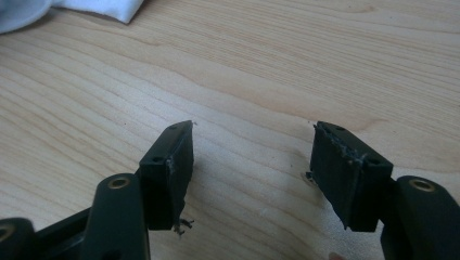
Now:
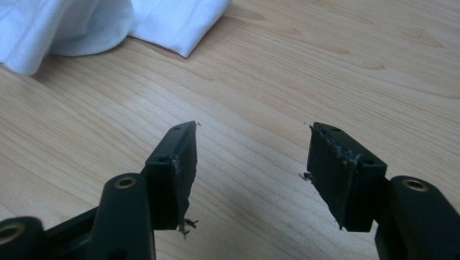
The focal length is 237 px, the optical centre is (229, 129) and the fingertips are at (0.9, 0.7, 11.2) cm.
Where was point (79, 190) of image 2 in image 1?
out of view
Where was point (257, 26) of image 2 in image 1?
out of view
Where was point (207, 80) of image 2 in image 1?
[153, 46]
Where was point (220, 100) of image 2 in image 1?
[168, 66]
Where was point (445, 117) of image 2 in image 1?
[459, 56]
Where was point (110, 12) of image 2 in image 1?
out of view
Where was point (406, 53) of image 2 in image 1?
out of view
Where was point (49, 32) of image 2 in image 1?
out of view
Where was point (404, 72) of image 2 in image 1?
[399, 11]
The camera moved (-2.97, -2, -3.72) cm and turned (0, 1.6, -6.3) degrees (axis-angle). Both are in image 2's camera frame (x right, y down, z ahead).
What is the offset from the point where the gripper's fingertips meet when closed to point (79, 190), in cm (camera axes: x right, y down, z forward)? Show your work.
In image 1: out of view, so can't triangulate
Depth by eye ≈ 13.6 cm
Right of the camera = (x − centre x) × depth / focal length = (79 − 229) × 13.6 / 237 = -8.6 cm
Down from the camera = (y − centre y) × depth / focal length = (190 − 129) × 13.6 / 237 = 3.5 cm
Offset = (right, down, depth) − fingertips = (-8.6, 3.5, 13.6) − (0.9, 0.7, 11.2) = (-9.5, 2.8, 2.4) cm
Between the fingers? no
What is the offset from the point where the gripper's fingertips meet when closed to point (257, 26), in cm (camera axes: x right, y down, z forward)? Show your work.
In image 1: out of view, so can't triangulate
Depth by eye ≈ 22.4 cm
Right of the camera = (x − centre x) × depth / focal length = (257 − 229) × 22.4 / 237 = 2.6 cm
Down from the camera = (y − centre y) × depth / focal length = (26 − 129) × 22.4 / 237 = -9.7 cm
Offset = (right, down, depth) − fingertips = (2.6, -9.7, 22.4) − (0.9, 0.7, 11.2) = (1.7, -10.4, 11.2) cm
Between the fingers? no
